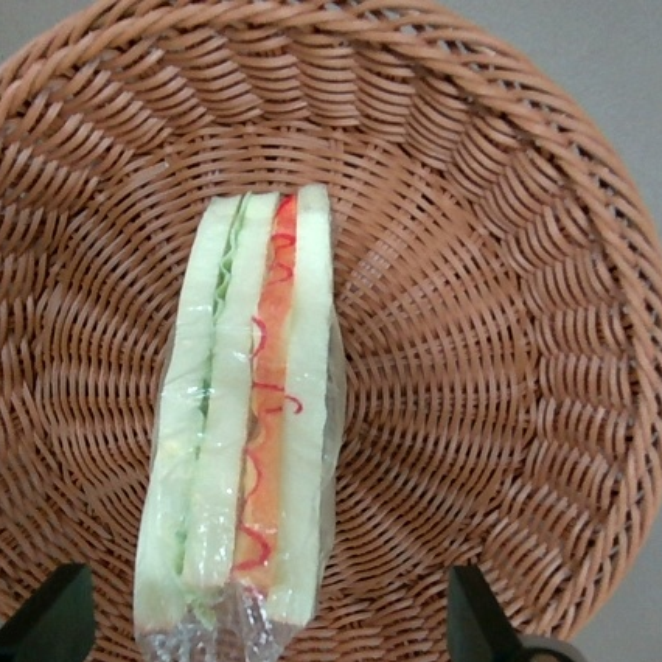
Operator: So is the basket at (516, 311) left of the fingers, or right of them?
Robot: right
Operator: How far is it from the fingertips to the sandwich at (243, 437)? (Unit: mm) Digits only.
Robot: 38
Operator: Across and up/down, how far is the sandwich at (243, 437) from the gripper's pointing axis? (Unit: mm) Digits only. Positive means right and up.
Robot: (-9, 35)
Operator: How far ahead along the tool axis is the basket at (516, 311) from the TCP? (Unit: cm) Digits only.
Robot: 9.2
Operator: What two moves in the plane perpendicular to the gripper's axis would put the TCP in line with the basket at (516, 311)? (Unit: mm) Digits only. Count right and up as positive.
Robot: (93, 66)
